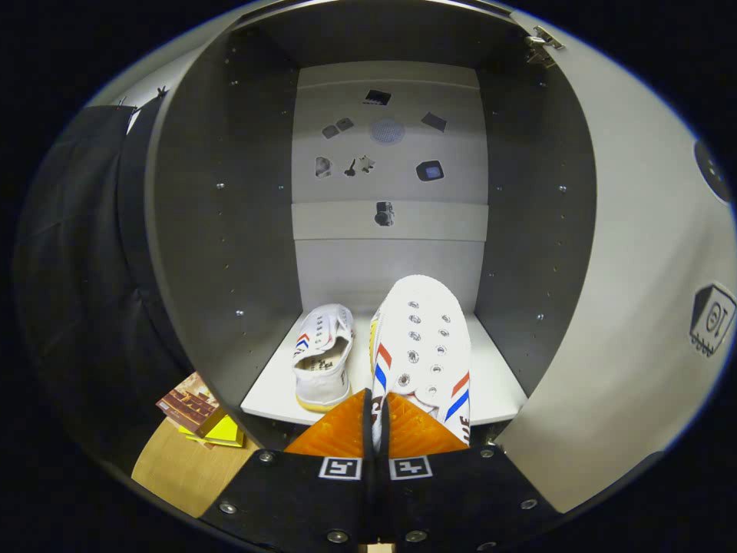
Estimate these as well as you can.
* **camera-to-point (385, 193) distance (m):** 0.406
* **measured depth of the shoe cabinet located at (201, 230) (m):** 0.206
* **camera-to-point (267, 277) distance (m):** 0.350
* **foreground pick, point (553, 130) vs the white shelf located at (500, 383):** point (553, 130)
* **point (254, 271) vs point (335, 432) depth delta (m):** 0.225
